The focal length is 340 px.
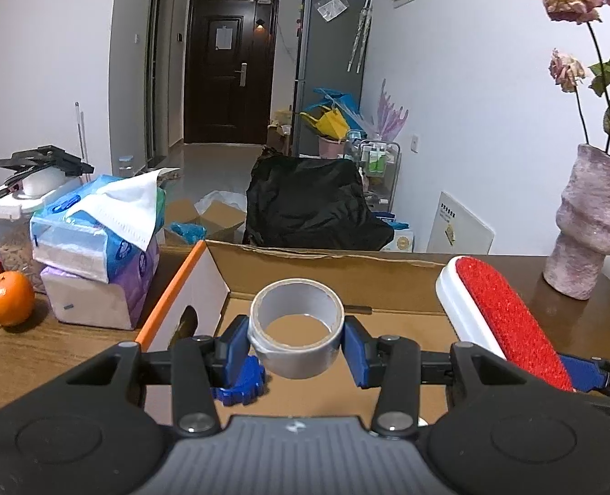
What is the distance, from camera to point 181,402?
67 mm

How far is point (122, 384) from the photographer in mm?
71

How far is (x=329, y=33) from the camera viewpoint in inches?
94.19

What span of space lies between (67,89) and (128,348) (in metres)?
2.766

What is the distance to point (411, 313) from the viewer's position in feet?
1.245

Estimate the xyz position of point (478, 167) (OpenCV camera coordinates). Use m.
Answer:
(0.658, -0.298, 1.140)

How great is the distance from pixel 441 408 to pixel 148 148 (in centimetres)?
360.3

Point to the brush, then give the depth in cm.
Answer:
(508, 318), 16.6 cm

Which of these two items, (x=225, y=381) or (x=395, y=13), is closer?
(x=225, y=381)

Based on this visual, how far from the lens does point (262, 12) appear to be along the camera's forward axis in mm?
3582

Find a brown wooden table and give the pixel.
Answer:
(3, 359)

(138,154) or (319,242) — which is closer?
(319,242)

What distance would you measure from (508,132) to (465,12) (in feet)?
2.062

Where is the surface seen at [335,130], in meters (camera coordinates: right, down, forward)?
(0.222, -0.842, 2.353)

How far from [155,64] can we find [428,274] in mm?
3830

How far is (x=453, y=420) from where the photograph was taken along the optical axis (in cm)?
5.7

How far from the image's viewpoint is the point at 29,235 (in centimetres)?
28.6

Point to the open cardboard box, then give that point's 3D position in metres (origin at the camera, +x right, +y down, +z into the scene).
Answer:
[299, 255], at (-0.006, 0.008, 0.352)

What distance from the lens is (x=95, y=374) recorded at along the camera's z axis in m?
0.076

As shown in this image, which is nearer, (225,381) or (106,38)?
(225,381)
